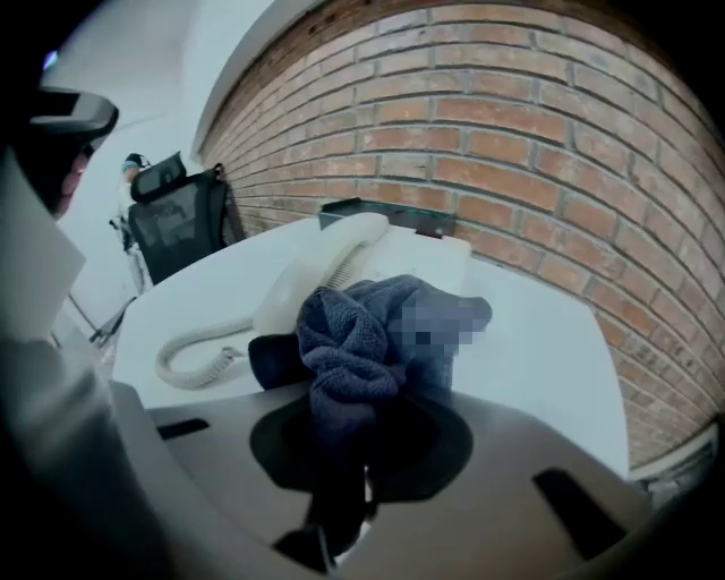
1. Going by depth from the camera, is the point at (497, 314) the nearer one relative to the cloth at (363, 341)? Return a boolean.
false
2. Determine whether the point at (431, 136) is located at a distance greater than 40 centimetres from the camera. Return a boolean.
false
